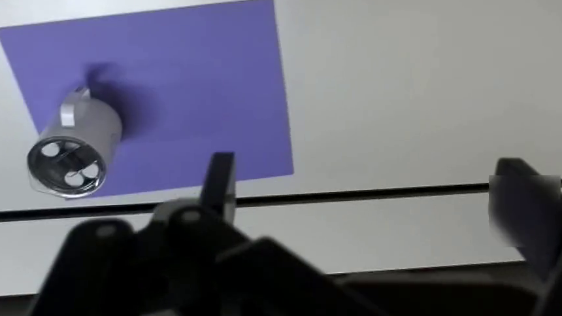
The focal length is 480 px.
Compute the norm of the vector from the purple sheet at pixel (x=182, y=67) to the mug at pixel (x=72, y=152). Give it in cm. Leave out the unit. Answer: 16.0
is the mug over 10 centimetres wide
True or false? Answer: False
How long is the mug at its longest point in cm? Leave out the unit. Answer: 12.2
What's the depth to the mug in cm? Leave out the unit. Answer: 53.0
